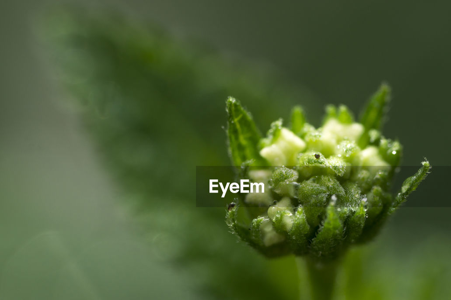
A straight line from the spot at 240,291 to the green flower bud near 315,180 would be 0.020 metres long.
The green flower bud near 315,180 and the blurred green leaf near 172,139 differ in depth, and the closer of them is the green flower bud.
The cream-colored floret near 284,149 has a depth from the camera of 0.048 metres.
Looking through the camera, the green sepal near 242,135 is about 0.048 metres away.
The spot at 195,255 appears at a camera distance of 0.062 metres.
